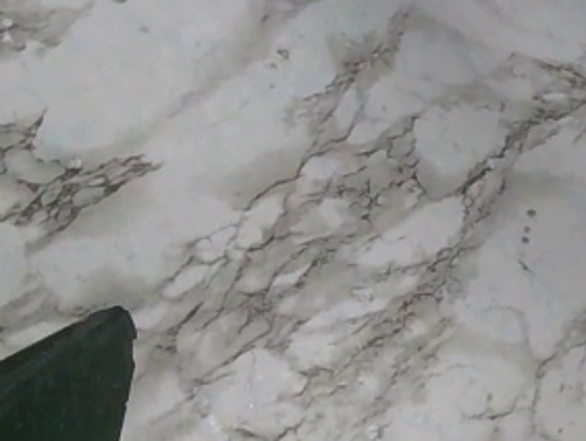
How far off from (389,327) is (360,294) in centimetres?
2.2

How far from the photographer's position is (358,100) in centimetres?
45.9

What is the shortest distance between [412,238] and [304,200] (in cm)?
6.1

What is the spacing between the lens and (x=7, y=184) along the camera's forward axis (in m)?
0.383

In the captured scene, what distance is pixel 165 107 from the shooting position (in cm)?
42.3

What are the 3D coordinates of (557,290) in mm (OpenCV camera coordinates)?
(147, 39, 437)

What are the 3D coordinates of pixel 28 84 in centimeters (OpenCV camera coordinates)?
(-12.4, -6.5, 40.8)

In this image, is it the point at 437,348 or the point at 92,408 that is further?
the point at 437,348

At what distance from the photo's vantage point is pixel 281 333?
38.3 centimetres

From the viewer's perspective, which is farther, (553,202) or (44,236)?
(553,202)

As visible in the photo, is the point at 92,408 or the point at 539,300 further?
the point at 539,300

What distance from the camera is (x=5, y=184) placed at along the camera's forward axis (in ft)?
1.254

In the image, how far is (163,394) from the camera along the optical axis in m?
0.357

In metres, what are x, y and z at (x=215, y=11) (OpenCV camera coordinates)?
(-0.042, -0.115, 0.460)

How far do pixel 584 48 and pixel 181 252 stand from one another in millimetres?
318

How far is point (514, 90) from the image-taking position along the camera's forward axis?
0.497m

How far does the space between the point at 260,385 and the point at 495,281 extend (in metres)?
0.142

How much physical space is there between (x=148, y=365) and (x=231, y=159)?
0.374ft

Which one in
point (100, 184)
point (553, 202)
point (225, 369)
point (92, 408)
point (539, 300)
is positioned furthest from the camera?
point (553, 202)

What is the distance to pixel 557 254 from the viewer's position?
448mm

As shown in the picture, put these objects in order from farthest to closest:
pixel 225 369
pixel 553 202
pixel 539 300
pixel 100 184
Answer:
pixel 553 202
pixel 539 300
pixel 100 184
pixel 225 369

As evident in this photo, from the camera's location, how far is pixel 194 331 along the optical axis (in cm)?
37.3
